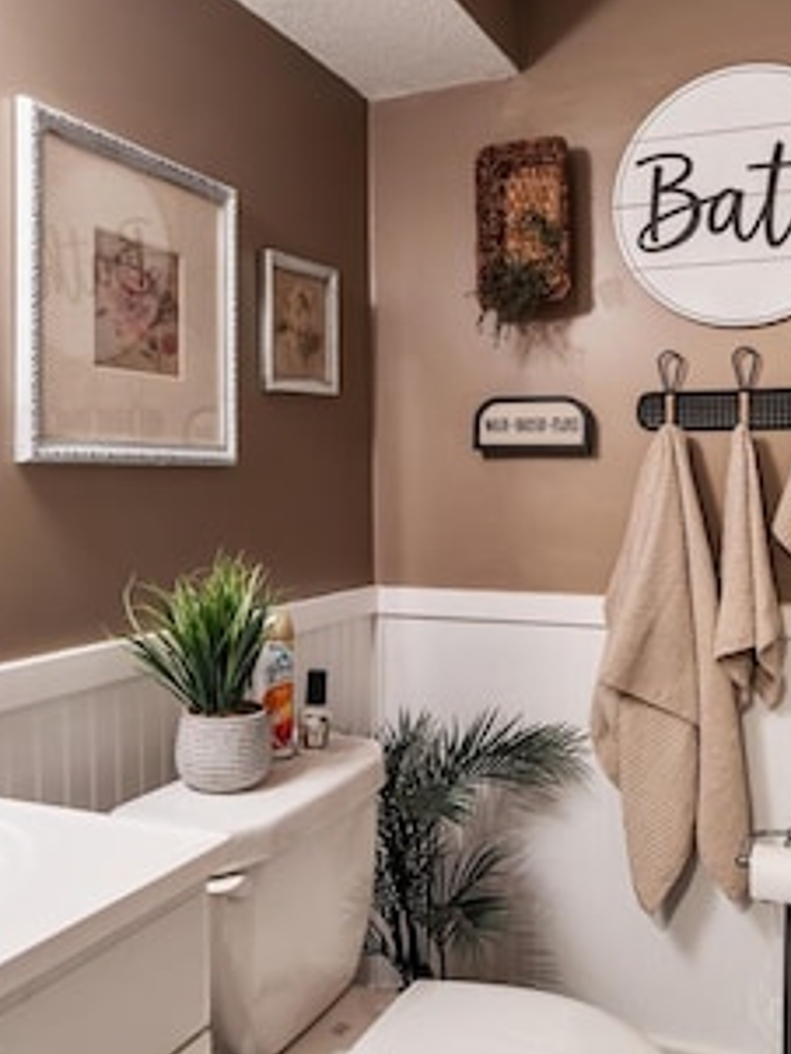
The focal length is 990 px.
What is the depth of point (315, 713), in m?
1.508
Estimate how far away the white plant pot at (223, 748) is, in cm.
129.6
